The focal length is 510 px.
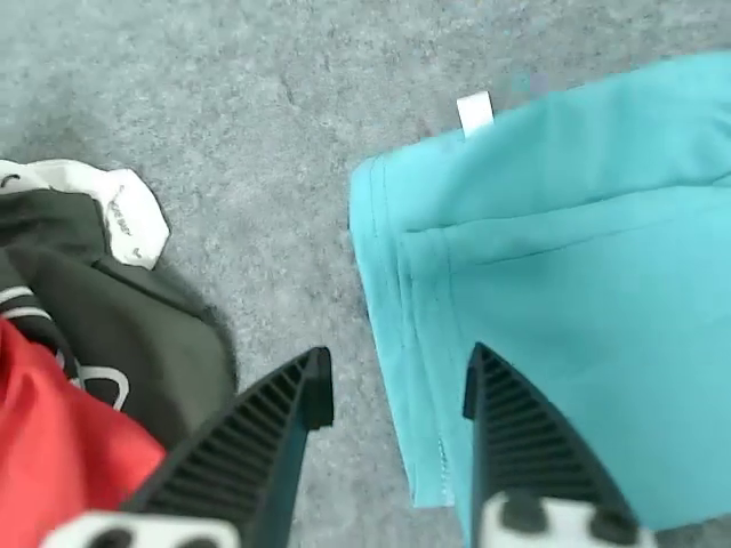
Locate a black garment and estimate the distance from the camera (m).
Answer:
(103, 307), 0.229 m

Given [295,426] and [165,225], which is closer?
[295,426]

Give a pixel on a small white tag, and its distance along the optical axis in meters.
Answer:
(474, 112), 0.233 meters

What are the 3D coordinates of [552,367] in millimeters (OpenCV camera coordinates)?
(72, 35, 198)

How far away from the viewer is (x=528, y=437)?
3.69 inches

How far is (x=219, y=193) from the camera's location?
0.870 ft

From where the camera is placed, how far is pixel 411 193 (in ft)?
0.759

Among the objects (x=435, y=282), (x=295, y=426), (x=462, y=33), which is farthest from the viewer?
(x=462, y=33)

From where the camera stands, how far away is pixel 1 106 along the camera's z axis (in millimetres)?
310

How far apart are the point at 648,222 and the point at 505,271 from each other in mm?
60

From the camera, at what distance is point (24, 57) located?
31.5 centimetres

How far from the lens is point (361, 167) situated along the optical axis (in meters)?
0.245

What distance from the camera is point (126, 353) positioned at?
224 millimetres

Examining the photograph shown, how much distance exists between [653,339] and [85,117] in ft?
1.012

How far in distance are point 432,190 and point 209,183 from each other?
0.117 meters

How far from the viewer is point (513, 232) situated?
22.0 centimetres

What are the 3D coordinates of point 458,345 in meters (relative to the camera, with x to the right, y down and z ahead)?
(0.040, 0.029, 0.217)

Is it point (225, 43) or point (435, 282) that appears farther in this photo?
point (225, 43)

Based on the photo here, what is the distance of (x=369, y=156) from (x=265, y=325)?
0.315ft
